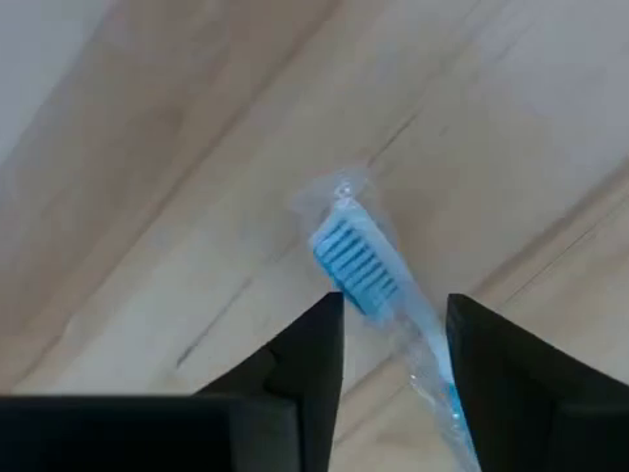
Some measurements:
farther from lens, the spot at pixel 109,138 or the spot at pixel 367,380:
the spot at pixel 367,380
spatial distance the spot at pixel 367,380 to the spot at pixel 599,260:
76 mm
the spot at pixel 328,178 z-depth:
107 mm
